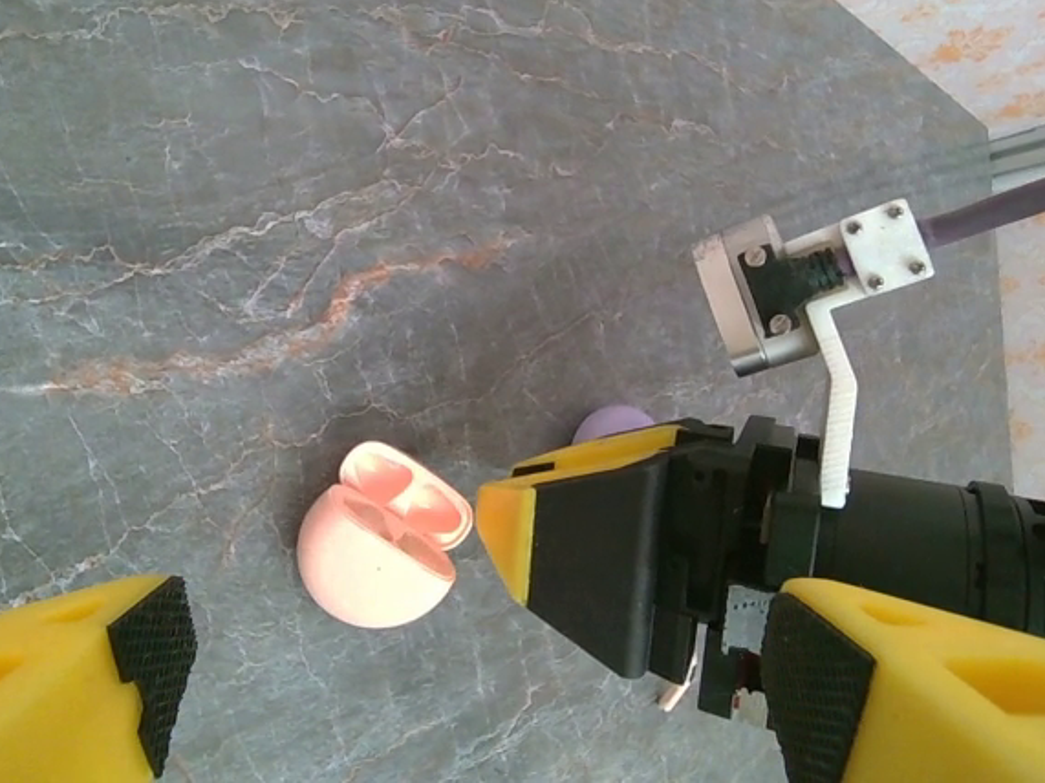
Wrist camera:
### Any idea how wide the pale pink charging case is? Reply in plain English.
About 4.8 centimetres, judging by the image.

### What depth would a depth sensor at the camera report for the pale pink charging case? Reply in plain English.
Its depth is about 21.1 centimetres.

